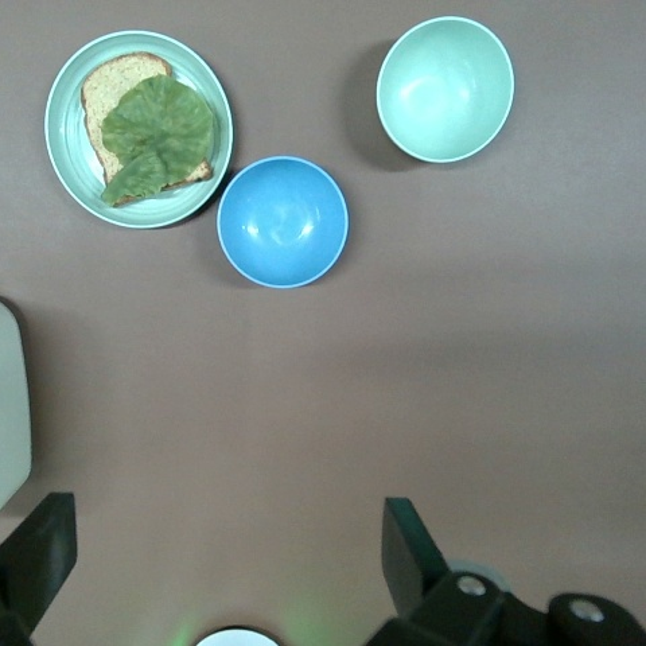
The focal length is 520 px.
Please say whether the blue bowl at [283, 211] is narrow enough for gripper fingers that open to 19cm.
yes

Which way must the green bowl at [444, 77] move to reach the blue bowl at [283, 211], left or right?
left

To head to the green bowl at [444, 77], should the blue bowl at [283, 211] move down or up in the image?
up

